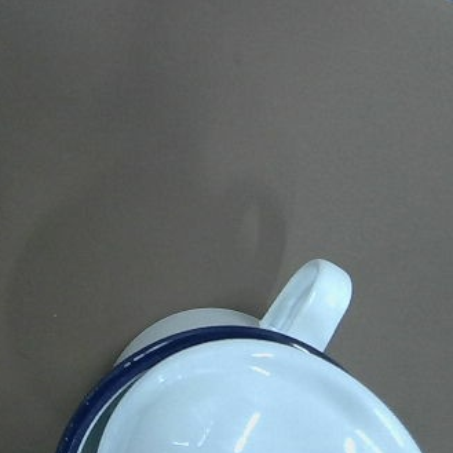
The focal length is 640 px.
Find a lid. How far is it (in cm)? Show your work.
Location: (273, 401)
Edge pixels: (103, 433), (408, 433)
Apparent span = 408 - 103 = 305 px
Actual span: about 9.5 cm
Depth = focal length * actual span / apparent span = 640 * 9.5 / 305 = 19.9 cm
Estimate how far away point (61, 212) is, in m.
0.295
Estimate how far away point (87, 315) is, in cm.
29.3
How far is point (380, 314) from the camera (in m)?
0.297
